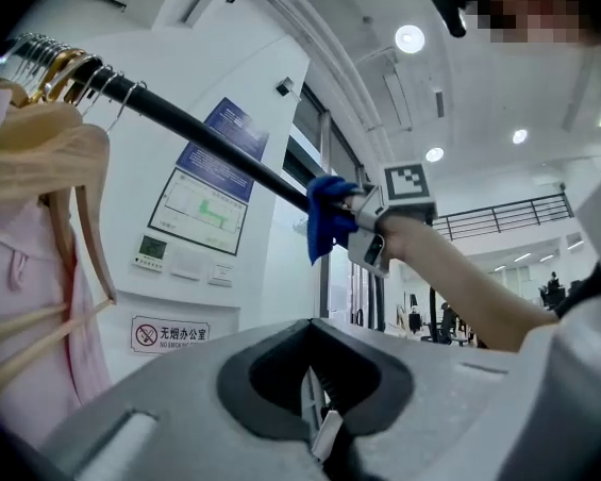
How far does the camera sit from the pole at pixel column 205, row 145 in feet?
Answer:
0.5
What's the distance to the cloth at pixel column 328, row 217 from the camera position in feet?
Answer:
0.8
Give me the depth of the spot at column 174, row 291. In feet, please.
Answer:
1.3
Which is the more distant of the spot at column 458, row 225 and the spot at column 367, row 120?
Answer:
spot at column 458, row 225
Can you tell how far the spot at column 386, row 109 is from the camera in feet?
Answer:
9.0
